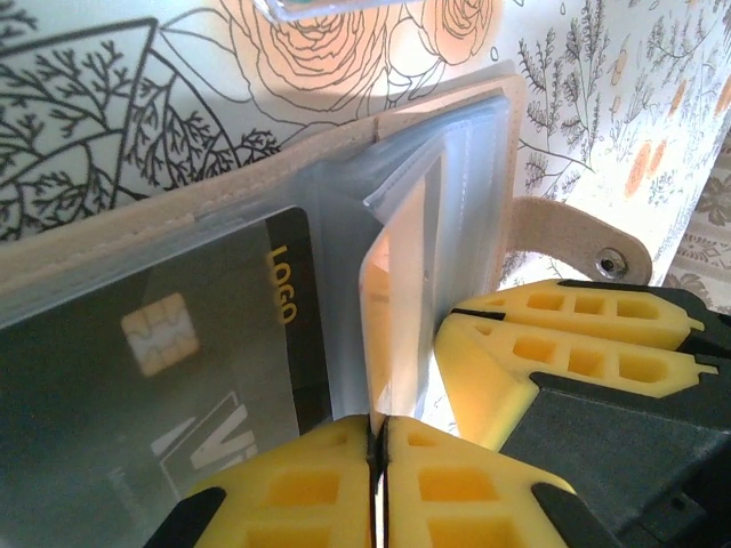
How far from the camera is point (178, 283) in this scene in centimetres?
6.3

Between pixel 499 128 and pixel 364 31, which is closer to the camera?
pixel 364 31

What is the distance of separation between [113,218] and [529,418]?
0.092m

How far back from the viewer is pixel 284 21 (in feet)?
0.230

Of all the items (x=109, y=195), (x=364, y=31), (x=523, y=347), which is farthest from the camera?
(x=523, y=347)

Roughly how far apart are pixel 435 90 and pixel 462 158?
1.7 centimetres

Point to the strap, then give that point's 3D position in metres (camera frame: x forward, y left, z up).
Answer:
(571, 234), at (0.139, -0.063, 0.013)

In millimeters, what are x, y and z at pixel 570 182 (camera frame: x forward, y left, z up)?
(191, -87, 40)

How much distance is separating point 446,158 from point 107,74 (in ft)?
0.220

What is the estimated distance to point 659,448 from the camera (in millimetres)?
90

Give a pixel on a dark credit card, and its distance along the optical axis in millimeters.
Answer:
[171,354], 65 millimeters

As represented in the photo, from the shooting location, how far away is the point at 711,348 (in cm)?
10.7

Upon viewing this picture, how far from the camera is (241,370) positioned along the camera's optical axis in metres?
0.075

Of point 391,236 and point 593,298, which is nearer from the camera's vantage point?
point 391,236

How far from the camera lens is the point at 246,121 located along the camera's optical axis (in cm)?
7.2

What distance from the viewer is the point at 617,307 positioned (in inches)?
4.91

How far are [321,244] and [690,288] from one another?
687mm

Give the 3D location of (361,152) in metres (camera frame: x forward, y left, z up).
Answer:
(0.089, 0.002, 0.024)

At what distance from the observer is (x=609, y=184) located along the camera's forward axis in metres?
0.235

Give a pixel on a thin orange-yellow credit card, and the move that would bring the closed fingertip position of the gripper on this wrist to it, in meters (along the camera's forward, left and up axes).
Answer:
(379, 314), offset (-0.006, 0.000, 0.027)
